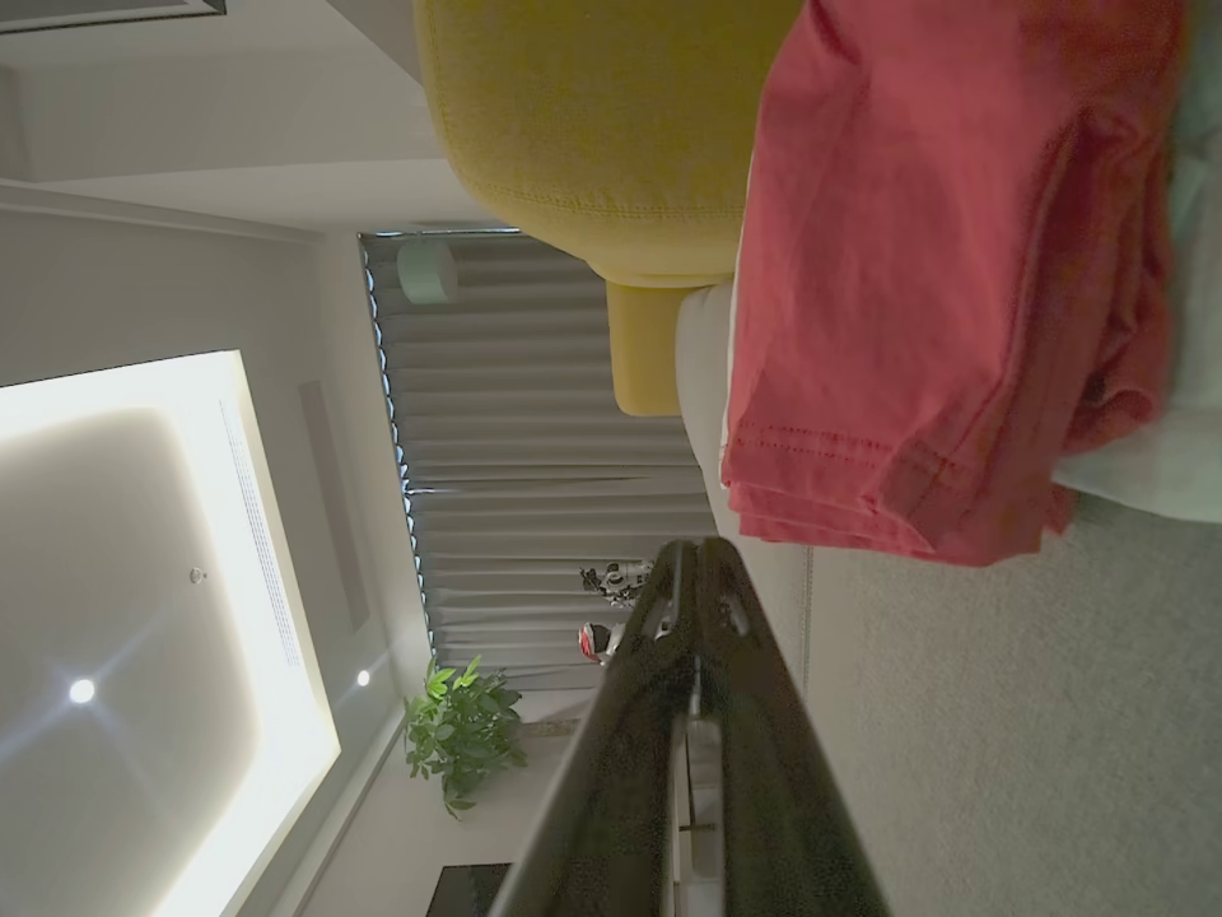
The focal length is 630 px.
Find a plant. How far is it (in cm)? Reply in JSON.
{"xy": [462, 740], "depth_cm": 348.4}
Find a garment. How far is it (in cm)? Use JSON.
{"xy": [948, 354], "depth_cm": 14.1}
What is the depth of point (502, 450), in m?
3.88
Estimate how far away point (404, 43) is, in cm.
93.9
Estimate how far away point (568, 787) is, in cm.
6.2
